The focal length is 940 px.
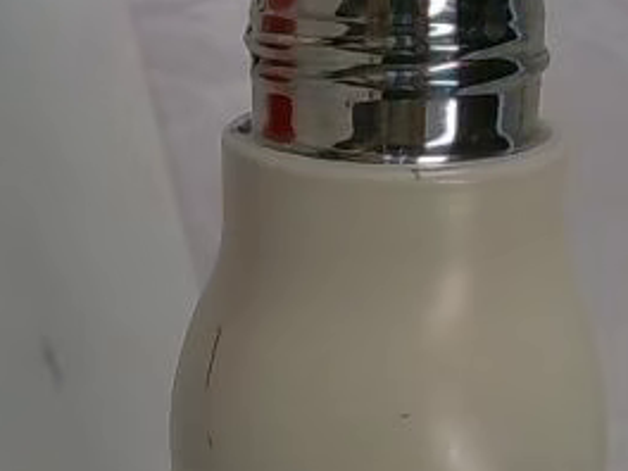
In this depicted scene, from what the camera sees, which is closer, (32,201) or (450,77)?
(450,77)

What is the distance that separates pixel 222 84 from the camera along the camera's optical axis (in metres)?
0.586

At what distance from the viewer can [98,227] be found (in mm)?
414

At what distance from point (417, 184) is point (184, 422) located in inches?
2.04

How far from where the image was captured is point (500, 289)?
4.88 inches

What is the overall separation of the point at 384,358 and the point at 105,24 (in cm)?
41.1

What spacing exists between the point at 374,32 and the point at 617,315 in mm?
429

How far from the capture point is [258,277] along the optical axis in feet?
0.420

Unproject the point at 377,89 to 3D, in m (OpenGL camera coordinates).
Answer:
(0.008, 0.018, -0.118)

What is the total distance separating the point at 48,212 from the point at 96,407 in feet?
0.262

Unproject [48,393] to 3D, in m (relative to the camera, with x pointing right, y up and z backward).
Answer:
(-0.094, -0.057, -0.334)

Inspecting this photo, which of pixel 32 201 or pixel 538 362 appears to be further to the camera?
pixel 32 201

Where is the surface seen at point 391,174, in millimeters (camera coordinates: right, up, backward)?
(10, 8, -118)

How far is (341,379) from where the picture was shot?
0.122 meters

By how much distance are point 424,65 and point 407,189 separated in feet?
0.051

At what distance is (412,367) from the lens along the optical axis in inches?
4.78

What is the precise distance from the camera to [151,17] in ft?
1.977

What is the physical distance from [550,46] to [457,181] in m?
0.445

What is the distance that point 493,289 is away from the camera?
0.123 m

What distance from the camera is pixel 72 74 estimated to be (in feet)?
1.436
